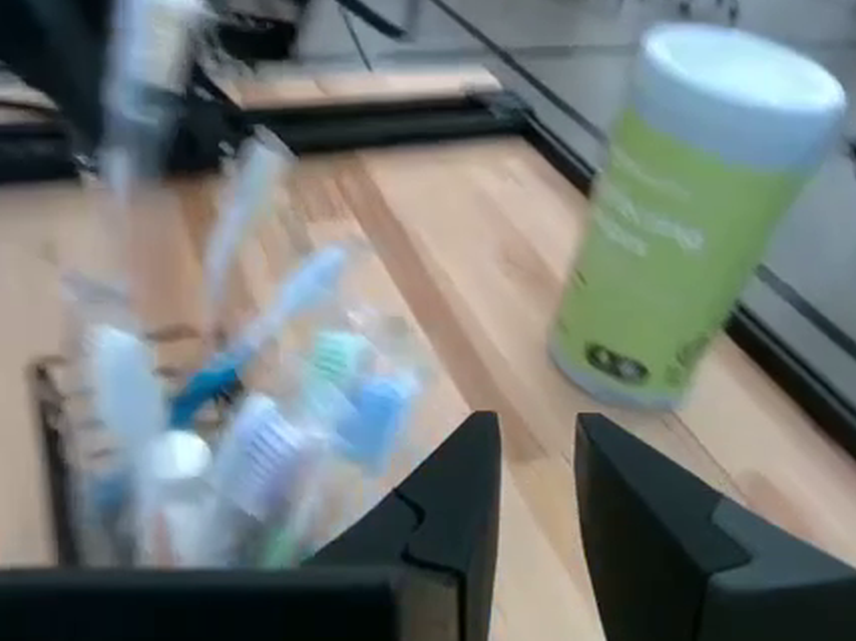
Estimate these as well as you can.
**Give the distance from the end effector fingertips to the toothbrush at column 307, row 291.
[a] 94 millimeters
[b] 167 millimeters**
b

